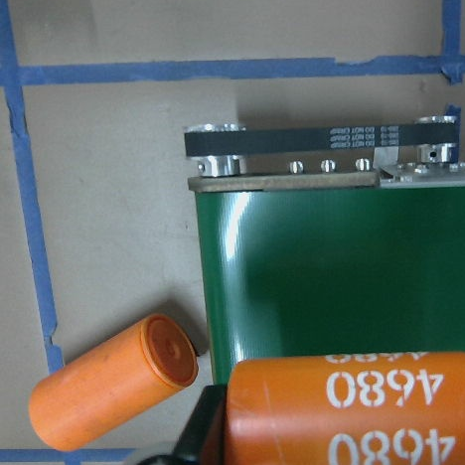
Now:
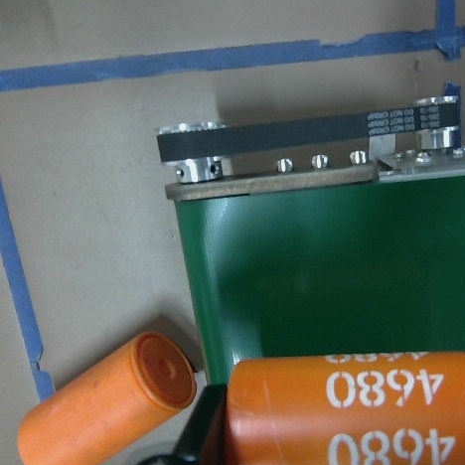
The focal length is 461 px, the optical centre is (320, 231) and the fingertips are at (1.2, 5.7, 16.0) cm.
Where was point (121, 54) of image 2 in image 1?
[154, 58]
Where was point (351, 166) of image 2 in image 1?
[356, 172]
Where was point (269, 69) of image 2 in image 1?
[287, 81]
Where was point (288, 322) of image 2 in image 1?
[291, 312]
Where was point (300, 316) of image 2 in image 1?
[302, 307]
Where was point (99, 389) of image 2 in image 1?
[109, 363]
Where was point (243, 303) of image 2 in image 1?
[251, 291]
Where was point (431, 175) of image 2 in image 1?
[428, 184]
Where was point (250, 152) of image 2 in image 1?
[266, 154]
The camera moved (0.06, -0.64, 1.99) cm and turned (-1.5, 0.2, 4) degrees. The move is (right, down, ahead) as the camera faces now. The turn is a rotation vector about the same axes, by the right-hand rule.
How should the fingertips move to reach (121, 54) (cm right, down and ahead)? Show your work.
In image 1: (154, 58)
Lens distortion: small
With the camera's turn undone = (154, 58) rotated by (1.5, -0.2, -4) degrees = (138, 56)
Parallax in x = 138 - 121 = 17 px
Pixels from centre = 138 - 320 = -182 px
Depth = (focal length * move right - pixels from centre * move ahead) / parallax = (461 * 0.06 - (-182) * 1.99) / 17 = (27.66 - (-362.18)) / 17 = 389.84 / 17 = 22.9 cm
Right of the camera = (x - centre x) * depth / focal length = (121 - 320) * 22.9 / 461 = -9.9 cm
Down from the camera = (y - centre y) * depth / focal length = (54 - 231) * 22.9 / 461 = -8.8 cm
From the fingertips = (right, down, depth) - fingertips = (-9.9, -8.8, 22.9) - (1.2, 5.7, 16.0) = (-11.1, -14.5, 6.9) cm
Would closing now pinch that exact spot? no
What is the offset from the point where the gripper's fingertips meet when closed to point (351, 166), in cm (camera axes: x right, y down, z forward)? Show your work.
In image 1: (356, 172)
Lens distortion: small
With the camera's turn undone = (356, 172) rotated by (1.5, -0.2, -4) degrees = (350, 157)
Parallax in y = 157 - 166 = -9 px, too small to triangulate
Depth ~ 17.3 cm
Right of the camera = (x - centre x) * depth / focal length = (351 - 320) * 17.3 / 461 = 1.2 cm
Down from the camera = (y - centre y) * depth / focal length = (166 - 231) * 17.3 / 461 = -2.4 cm
From the fingertips = (right, down, depth) - fingertips = (1.2, -2.4, 17.3) - (1.2, 5.7, 16.0) = (0.0, -8.1, 1.3) cm
Would closing now pinch that exact spot? no
